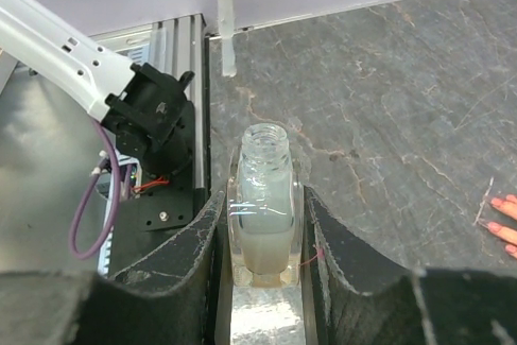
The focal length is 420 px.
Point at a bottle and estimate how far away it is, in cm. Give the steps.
Position in the image: (265, 187)
Edges: (227, 205), (302, 205)
Size in pixels = 302 - 227 = 75 px
Real size: about 2.0 cm
Distance = focal length * real size / size in pixels = 420 * 2.0 / 75 = 11.2 cm
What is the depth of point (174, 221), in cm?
49.3
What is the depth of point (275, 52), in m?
0.653
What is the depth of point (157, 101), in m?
0.445
